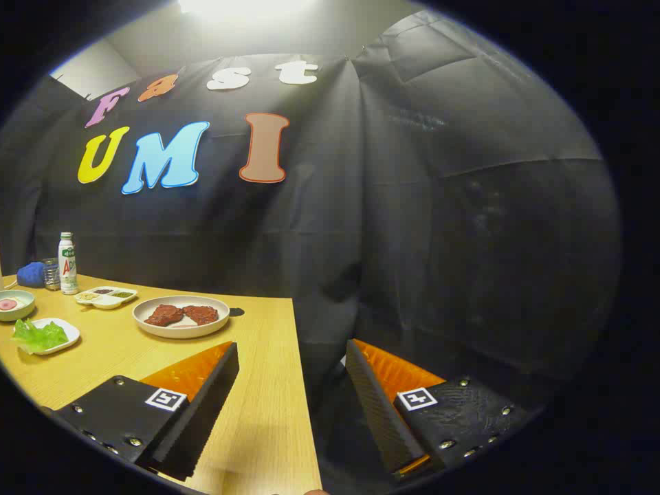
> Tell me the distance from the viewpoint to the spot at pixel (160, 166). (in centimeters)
About 57.1 centimeters
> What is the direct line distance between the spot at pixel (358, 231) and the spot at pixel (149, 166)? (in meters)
About 0.782 meters
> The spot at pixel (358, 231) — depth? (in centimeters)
About 66.0 centimeters
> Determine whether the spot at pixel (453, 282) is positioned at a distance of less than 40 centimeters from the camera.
Nope
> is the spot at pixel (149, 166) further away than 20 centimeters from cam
Yep
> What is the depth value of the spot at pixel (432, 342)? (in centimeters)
About 55.6 centimeters
